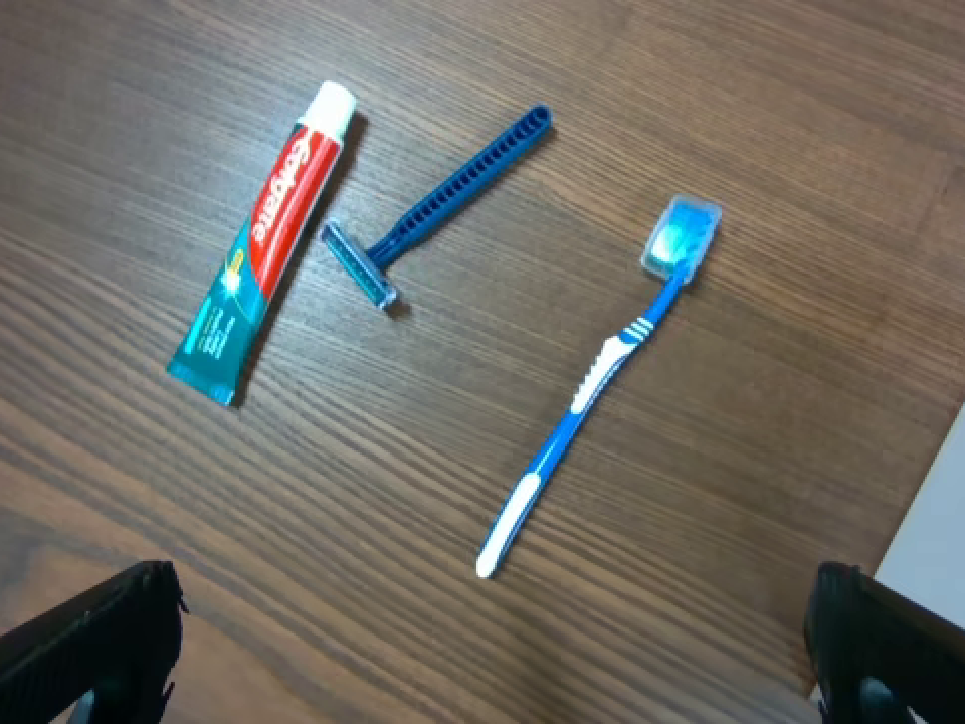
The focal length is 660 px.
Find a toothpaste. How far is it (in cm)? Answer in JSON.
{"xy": [208, 363], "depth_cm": 28.1}
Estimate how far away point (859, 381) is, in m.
0.286
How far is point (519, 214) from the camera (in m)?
0.293
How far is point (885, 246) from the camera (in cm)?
29.0
